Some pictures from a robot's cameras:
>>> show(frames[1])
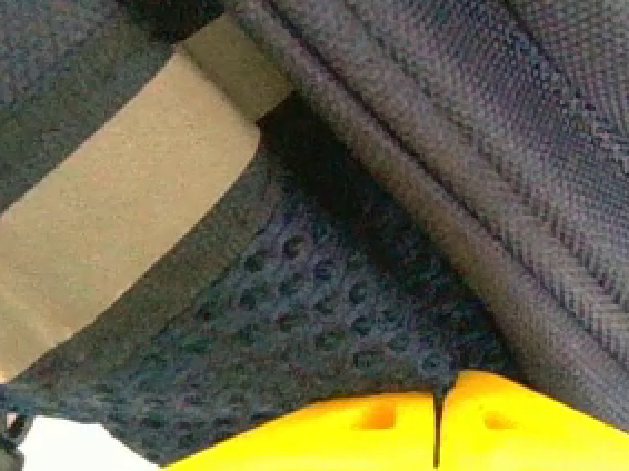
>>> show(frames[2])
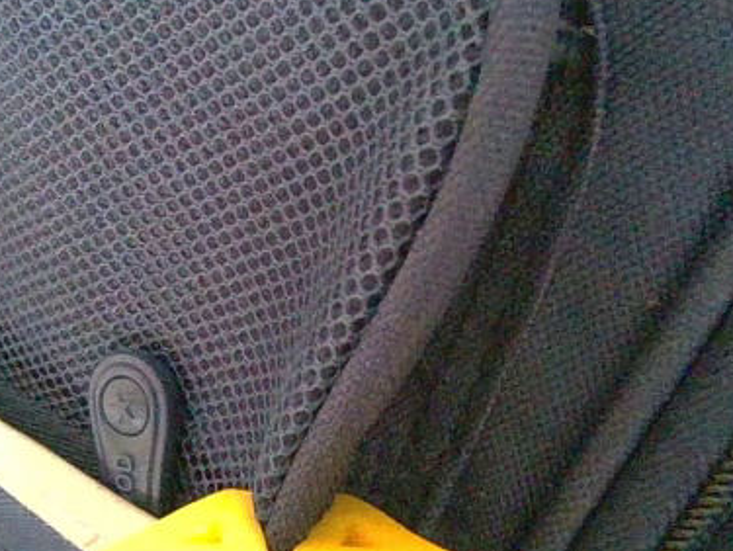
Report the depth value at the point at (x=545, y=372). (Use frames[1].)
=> The point at (x=545, y=372) sits about 0.088 m away.
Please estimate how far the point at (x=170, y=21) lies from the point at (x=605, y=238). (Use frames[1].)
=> roughly 0.047 m
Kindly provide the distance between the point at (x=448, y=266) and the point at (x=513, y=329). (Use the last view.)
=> That's roughly 0.028 m.
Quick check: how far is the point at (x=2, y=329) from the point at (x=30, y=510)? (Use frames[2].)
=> Roughly 0.028 m in a straight line.
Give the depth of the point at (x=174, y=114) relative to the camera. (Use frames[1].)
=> Roughly 0.073 m.
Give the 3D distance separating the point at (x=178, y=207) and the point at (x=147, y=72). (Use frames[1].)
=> roughly 0.012 m
